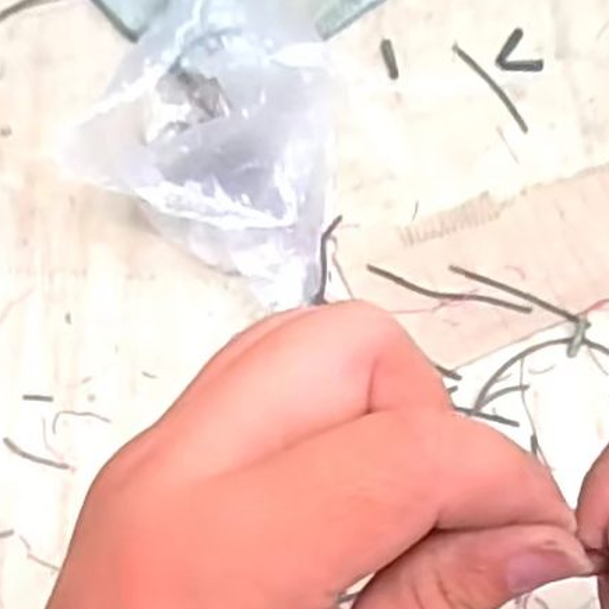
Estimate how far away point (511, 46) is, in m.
0.898
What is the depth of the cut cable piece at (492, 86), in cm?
88.9
